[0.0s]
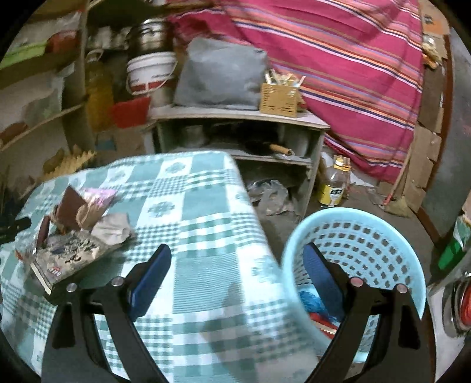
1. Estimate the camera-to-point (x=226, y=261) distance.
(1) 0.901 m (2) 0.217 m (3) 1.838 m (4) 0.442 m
(2) 0.217 m
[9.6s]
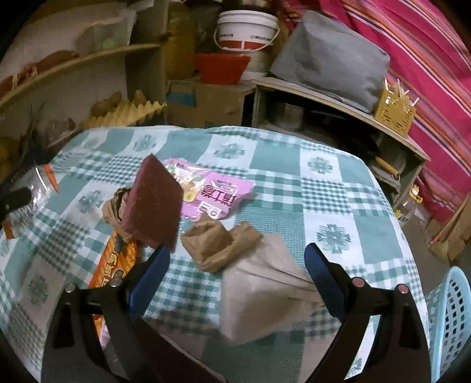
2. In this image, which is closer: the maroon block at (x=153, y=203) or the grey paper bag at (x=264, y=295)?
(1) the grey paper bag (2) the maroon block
(1) the grey paper bag
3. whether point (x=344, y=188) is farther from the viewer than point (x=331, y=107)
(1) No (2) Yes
(1) No
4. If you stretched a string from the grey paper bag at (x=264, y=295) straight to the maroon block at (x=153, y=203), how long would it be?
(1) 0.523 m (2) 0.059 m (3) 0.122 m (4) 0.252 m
(3) 0.122 m
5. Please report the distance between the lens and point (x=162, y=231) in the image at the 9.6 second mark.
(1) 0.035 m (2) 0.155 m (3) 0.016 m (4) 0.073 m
(2) 0.155 m
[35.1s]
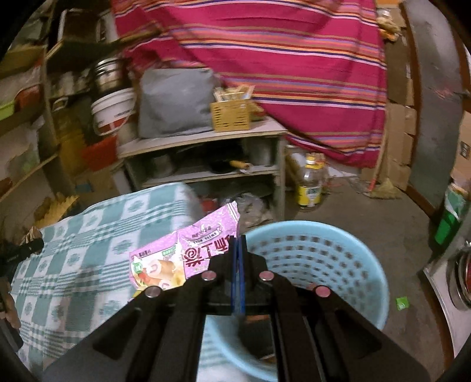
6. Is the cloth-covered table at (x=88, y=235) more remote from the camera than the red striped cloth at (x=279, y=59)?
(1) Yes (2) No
(2) No
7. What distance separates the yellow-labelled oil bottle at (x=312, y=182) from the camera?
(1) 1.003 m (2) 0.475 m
(1) 1.003 m
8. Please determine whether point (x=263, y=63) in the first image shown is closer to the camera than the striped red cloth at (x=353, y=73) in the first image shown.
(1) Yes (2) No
(1) Yes
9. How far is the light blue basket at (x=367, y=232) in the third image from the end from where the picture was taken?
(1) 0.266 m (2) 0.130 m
(1) 0.266 m
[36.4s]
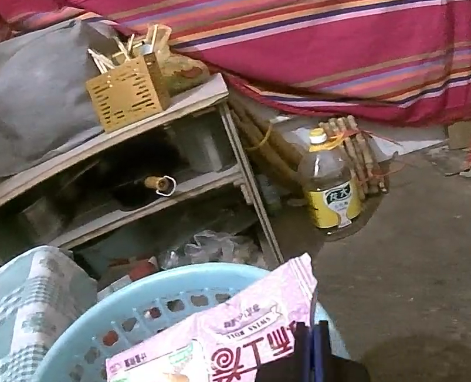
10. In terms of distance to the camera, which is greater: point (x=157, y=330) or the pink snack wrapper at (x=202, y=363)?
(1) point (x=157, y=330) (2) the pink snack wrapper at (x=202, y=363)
(1) point (x=157, y=330)
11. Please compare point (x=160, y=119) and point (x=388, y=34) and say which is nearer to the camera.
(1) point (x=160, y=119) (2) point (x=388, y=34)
(1) point (x=160, y=119)
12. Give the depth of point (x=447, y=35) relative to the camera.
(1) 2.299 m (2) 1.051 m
(2) 1.051 m
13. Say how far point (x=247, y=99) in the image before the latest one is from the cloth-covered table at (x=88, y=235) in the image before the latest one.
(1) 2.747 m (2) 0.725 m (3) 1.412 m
(2) 0.725 m
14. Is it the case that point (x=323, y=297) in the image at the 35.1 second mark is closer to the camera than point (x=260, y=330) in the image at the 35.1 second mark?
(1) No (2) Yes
(2) Yes
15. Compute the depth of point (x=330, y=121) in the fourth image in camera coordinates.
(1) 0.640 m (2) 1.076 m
(2) 1.076 m
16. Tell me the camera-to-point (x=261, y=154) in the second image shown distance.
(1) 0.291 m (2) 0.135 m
(1) 0.291 m
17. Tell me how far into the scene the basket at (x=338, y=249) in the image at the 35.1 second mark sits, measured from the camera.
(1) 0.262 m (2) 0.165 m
(1) 0.262 m
